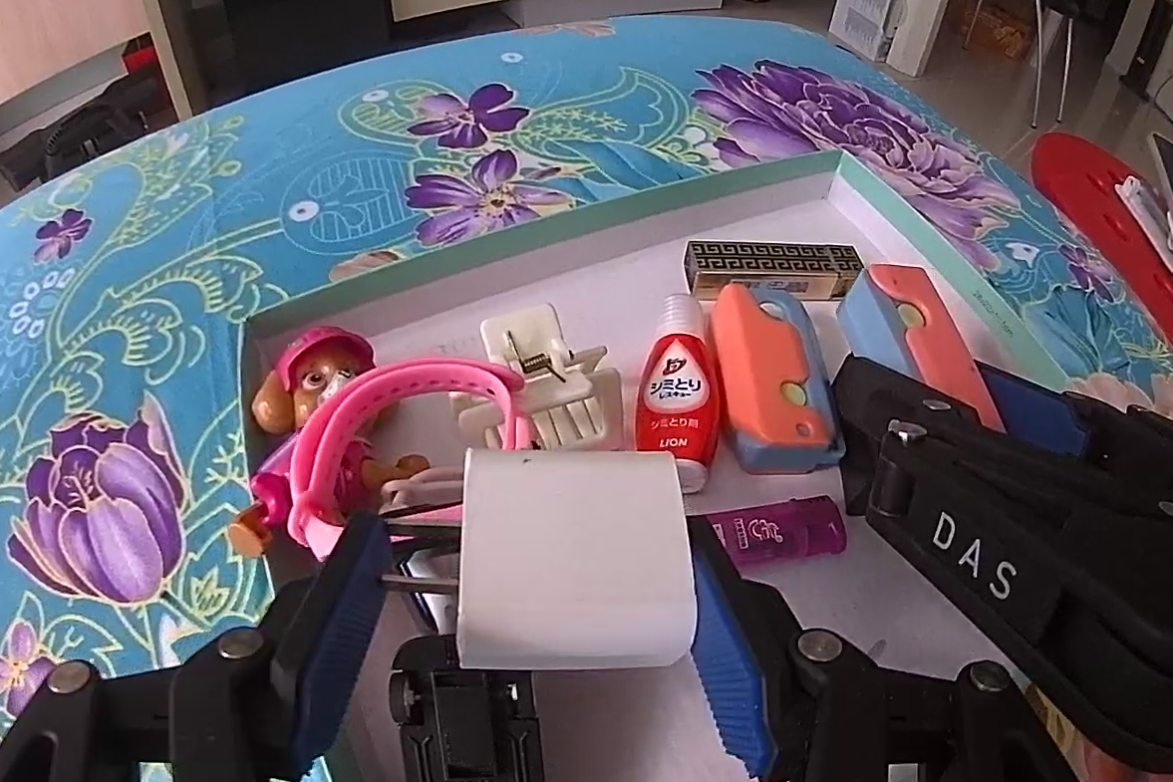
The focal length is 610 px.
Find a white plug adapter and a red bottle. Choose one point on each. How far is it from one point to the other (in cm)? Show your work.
White plug adapter: pixel (571, 558), depth ≈ 10.3 cm
Red bottle: pixel (677, 395), depth ≈ 19.3 cm
Offset across the image ≈ 4.8 cm
Depth offset = 19.3 − 10.3 = 9.0 cm
Total distance = √(offset across the image² + depth offset²) = √(4.8² + 9.0²) = 10.2 cm
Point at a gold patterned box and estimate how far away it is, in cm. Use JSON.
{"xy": [775, 265], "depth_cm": 23.7}
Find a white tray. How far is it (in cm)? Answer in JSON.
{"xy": [838, 170], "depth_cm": 27.8}
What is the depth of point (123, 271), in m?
0.259
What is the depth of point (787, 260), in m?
0.240
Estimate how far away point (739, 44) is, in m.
0.392
